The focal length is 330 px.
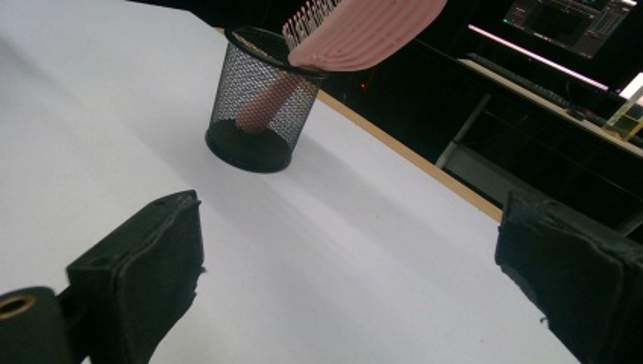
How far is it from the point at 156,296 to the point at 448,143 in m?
1.703

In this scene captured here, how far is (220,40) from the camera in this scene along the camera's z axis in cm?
54.7

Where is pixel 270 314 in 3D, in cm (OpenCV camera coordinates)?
(-2.9, 7.6, 18.8)

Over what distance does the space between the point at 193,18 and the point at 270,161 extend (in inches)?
17.22

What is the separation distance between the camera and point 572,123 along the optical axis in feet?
3.024

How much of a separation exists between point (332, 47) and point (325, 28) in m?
0.026

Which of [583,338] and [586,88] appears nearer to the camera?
[583,338]

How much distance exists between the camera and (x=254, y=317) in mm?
182

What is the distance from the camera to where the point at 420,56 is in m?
1.059

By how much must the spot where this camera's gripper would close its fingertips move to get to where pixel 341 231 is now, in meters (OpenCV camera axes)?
(0.009, 0.034, 0.160)

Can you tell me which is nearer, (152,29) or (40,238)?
(40,238)

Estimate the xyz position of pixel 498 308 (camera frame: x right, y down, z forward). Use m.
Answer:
(0.146, 0.105, 0.270)

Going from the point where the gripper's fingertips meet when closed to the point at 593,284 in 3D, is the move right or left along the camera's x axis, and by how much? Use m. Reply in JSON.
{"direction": "right", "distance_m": 0.043}

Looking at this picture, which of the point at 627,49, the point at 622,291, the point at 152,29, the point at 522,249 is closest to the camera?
the point at 622,291

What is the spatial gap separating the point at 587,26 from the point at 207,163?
5.123 feet

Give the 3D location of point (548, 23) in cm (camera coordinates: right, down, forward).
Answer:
(89.5, -62.3, 128.7)

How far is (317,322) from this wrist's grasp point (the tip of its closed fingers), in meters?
0.114

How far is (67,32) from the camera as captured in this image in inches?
14.13

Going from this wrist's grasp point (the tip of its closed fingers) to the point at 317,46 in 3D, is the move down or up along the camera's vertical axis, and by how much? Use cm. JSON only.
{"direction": "up", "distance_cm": 9.1}

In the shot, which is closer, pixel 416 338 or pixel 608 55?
pixel 416 338

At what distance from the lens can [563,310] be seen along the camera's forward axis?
6.9 cm

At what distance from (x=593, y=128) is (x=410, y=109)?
79.6cm

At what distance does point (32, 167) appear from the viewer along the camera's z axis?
0.204 metres

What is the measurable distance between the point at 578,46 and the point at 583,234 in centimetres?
161.0

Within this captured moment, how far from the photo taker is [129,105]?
297 millimetres

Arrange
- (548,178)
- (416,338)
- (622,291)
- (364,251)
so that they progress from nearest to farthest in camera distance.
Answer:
(622,291) < (416,338) < (364,251) < (548,178)

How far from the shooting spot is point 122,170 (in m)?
0.231
